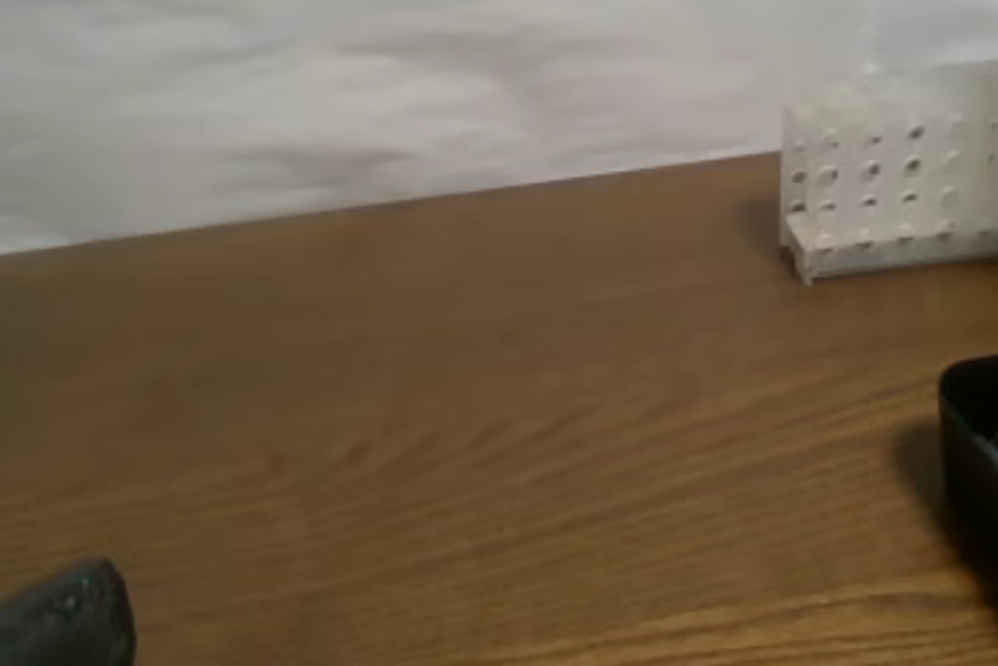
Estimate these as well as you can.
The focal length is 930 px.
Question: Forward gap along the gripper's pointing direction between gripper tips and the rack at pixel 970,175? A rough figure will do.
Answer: 39 cm.

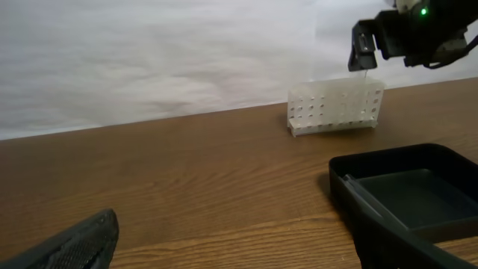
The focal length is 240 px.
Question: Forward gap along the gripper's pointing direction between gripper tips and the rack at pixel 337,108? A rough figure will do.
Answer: 39 cm.

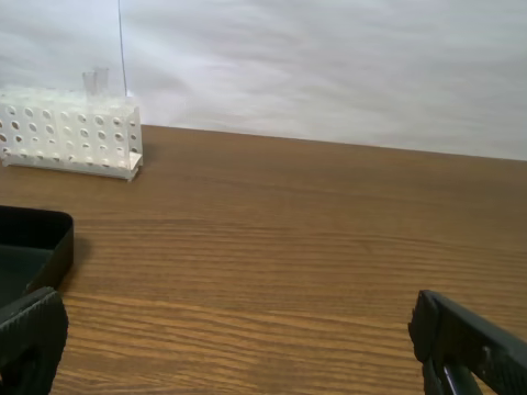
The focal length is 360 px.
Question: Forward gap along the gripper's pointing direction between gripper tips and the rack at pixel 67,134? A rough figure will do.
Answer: 35 cm.

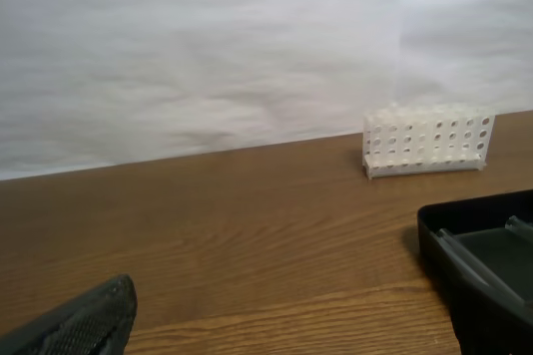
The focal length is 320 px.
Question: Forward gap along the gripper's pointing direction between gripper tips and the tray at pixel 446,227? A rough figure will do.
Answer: 24 cm.

